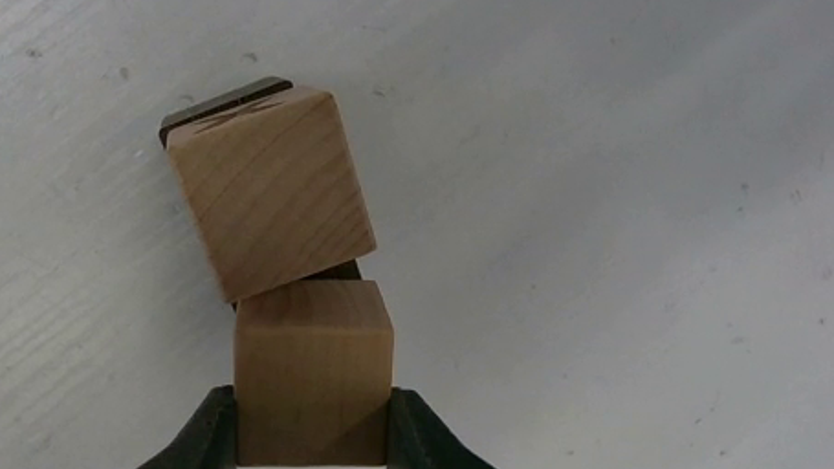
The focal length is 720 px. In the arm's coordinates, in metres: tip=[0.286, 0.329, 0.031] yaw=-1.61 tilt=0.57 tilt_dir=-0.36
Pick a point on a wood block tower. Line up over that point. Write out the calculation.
Wood block tower: pixel (270, 198)
Where the gripper would land: (317, 378)
Gap right in the image ≈ -0.011 m
Gap up in the image ≈ 0.041 m
Image right, in the arm's axes = (cos(yaw), sin(yaw)) = (cos(-1.61), sin(-1.61)) = (-0.039, -0.999)
Image up, in the arm's axes = (-sin(yaw), cos(yaw)) = (0.999, -0.039)
Move = gap right × image right + gap up × image up = -0.011 × (-0.039, -0.999) + 0.041 × (0.999, -0.039) = (0.041, 0.009) m
Target = tip + move = (0.286, 0.329) + (0.041, 0.009) = (0.327, 0.338) m
Distance to move = √(0.041² + 0.009²) = 0.042 m
Already lined up (within 0.02 m)? 0.042 ≥ 0.02, so no
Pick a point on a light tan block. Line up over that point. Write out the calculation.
Light tan block: pixel (310, 363)
Where the gripper would land: (317, 378)
Gap right in the image ≈ -0.004 m
Gap up in the image ≈ 0.009 m
Image right, in the arm's axes = (cos(yaw), sin(yaw)) = (cos(-1.61), sin(-1.61)) = (-0.039, -0.999)
Image up, in the arm's axes = (-sin(yaw), cos(yaw)) = (0.999, -0.039)
Move = gap right × image right + gap up × image up = -0.004 × (-0.039, -0.999) + 0.009 × (0.999, -0.039) = (0.009, 0.004) m
Target = tip + move = (0.286, 0.329) + (0.009, 0.004) = (0.295, 0.333) m
Distance to move = √(0.009² + 0.004²) = 0.010 m
Already lined up (within 0.02 m)? 0.010 < 0.02, so yes
